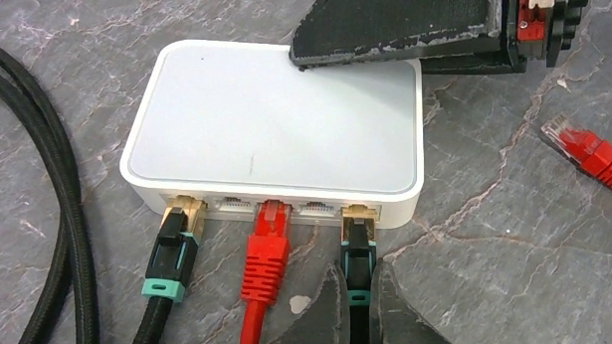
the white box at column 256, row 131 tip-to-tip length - 0.103 m
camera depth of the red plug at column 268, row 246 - 0.145 m
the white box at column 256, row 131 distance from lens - 0.154 m
